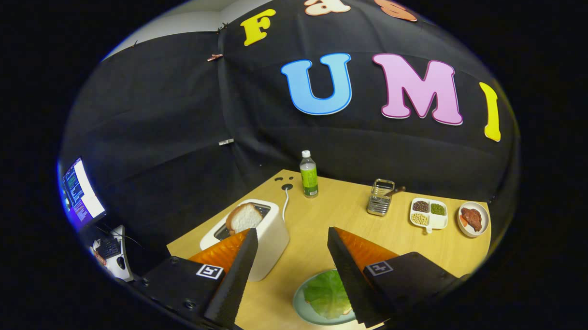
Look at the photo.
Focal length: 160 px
Which is farther out, the green bottle at (308, 174) or the white toaster at (271, 239)?
the green bottle
Compared with the wooden table at (318, 220), is the point at (370, 225) closer to the camera?
yes
Compare the bread slice at (244, 217) with the point at (224, 145): which one is closer to the camera?
the bread slice at (244, 217)
Does the point at (386, 232) appear deeper in the image than the point at (224, 77)?
no
Of the point at (236, 191) and the point at (383, 219), which one is farther from the camera?
the point at (236, 191)
